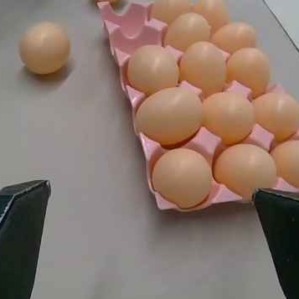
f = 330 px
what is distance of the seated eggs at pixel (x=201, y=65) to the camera Approximately 264 millimeters
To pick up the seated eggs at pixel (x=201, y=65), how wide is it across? Approximately 41 millimeters
